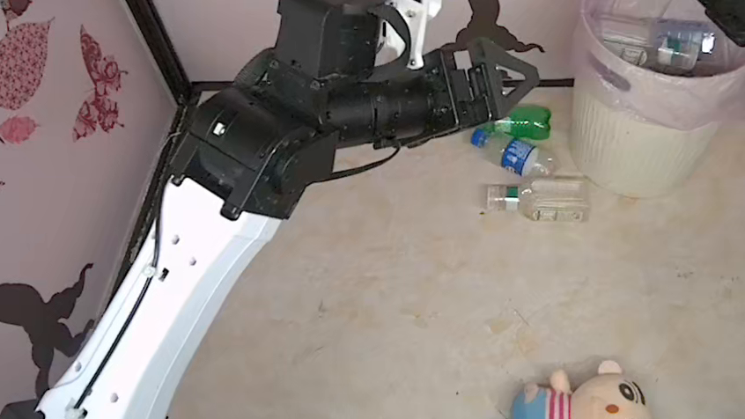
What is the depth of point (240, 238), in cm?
39.4
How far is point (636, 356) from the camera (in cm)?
90.0
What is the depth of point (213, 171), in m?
0.399
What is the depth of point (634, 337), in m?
0.911
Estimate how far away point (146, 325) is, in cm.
39.0
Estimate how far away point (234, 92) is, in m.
0.425
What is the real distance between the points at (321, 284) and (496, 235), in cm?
28.2
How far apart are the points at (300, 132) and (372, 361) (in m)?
0.587
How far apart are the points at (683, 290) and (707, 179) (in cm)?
21.4
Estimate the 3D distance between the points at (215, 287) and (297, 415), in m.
0.529
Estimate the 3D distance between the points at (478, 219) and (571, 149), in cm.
21.7
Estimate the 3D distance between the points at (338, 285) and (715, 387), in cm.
55.5
